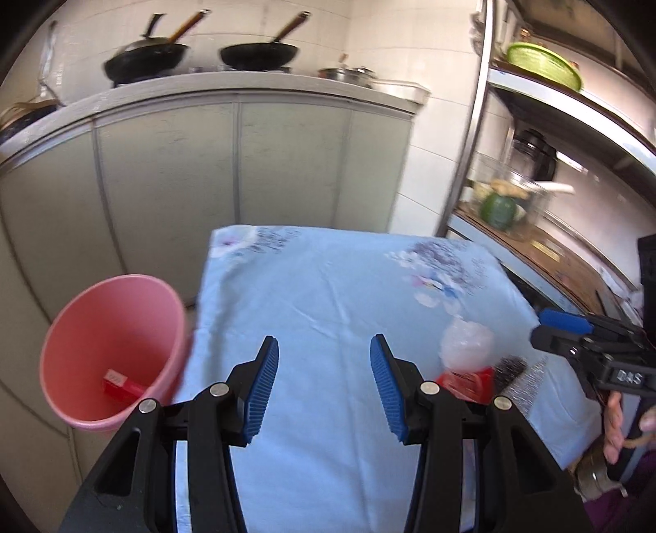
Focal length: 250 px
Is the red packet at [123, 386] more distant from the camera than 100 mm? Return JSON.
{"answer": true}
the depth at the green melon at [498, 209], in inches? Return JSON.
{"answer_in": 18.4}
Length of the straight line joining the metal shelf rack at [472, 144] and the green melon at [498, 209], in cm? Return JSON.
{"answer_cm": 16.5}
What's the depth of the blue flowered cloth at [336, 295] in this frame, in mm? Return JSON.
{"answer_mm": 319}
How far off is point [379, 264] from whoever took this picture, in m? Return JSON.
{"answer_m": 0.386}
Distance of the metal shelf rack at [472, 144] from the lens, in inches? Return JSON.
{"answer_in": 17.9}
